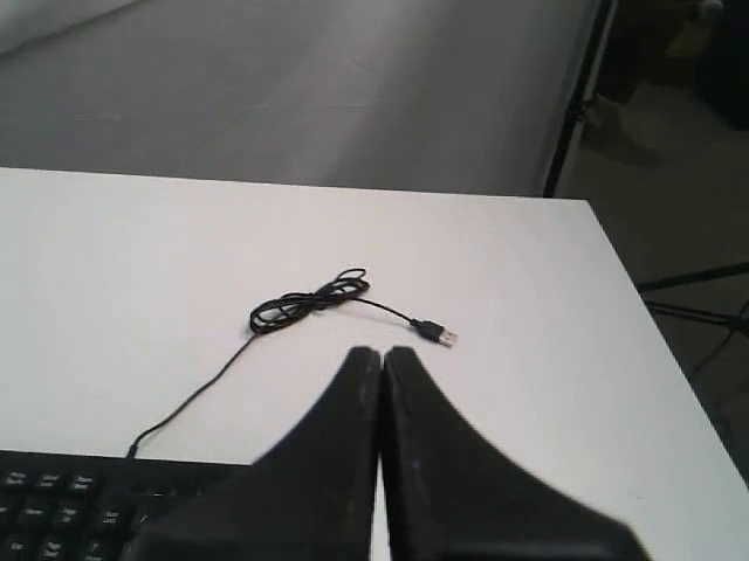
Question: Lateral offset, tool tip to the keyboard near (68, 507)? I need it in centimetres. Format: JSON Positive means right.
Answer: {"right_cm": -16.7}

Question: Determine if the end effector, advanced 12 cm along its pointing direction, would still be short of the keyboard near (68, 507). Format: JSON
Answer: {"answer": true}

